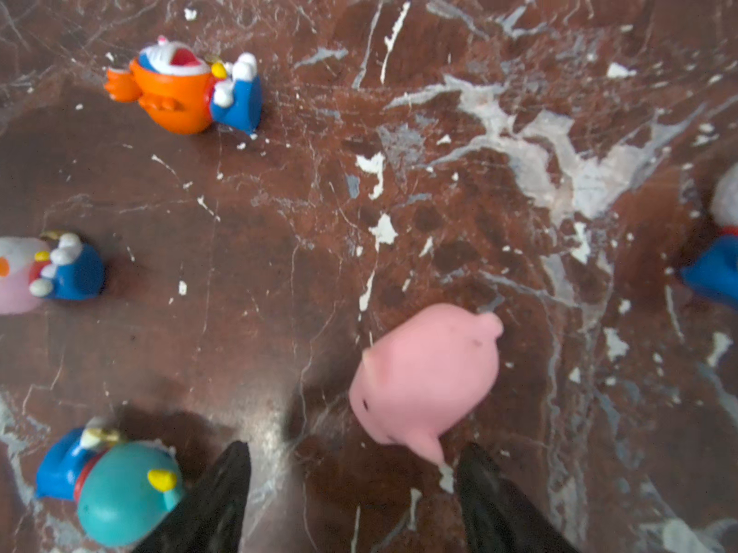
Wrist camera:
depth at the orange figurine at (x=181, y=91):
104 millimeters.
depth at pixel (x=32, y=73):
140 millimeters.
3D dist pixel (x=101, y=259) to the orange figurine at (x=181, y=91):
77 millimeters.
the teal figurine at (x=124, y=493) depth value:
93 millimeters.
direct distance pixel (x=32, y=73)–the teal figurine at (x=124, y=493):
184 millimeters.
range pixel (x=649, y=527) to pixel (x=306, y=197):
149 millimeters.
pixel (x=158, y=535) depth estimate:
59 millimeters.
